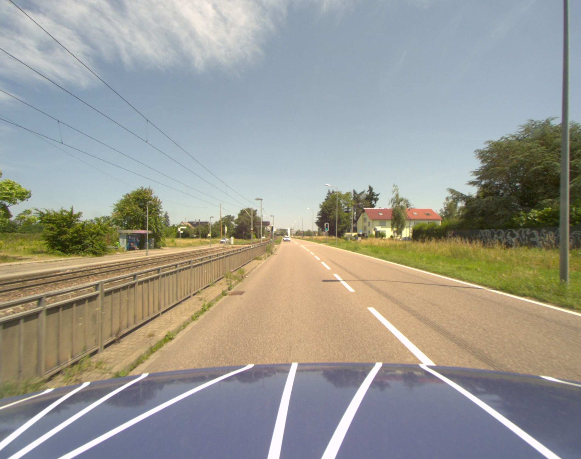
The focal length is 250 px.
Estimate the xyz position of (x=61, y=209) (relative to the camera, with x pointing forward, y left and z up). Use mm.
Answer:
(21422, 19181, 1622)

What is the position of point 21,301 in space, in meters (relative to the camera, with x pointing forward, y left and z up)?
(7.26, 7.71, -2.09)

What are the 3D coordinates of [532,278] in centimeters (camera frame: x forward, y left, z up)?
(737, -738, -151)

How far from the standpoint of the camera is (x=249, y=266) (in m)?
13.4

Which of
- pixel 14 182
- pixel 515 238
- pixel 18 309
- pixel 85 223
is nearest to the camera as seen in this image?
pixel 18 309

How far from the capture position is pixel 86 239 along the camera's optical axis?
2244cm

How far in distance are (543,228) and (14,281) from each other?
30234mm

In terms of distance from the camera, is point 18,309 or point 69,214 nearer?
point 18,309

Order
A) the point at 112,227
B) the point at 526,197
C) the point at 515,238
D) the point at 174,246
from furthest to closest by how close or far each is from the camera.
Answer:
1. the point at 174,246
2. the point at 112,227
3. the point at 526,197
4. the point at 515,238

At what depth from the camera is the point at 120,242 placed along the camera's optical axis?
2851 centimetres

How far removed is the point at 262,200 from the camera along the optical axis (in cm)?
2048

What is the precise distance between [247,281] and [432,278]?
22.3ft

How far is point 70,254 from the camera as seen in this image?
2160 cm

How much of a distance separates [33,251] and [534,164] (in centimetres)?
4222

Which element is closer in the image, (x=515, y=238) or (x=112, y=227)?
(x=515, y=238)

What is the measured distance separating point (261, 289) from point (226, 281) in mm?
1259

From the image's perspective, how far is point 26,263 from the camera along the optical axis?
57.1 ft

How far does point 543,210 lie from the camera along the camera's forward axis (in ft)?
63.1

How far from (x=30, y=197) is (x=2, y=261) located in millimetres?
4510

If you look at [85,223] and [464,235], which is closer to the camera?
[85,223]

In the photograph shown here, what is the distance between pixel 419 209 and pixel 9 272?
8615cm

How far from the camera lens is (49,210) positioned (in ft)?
72.3

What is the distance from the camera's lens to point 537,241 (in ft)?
59.2
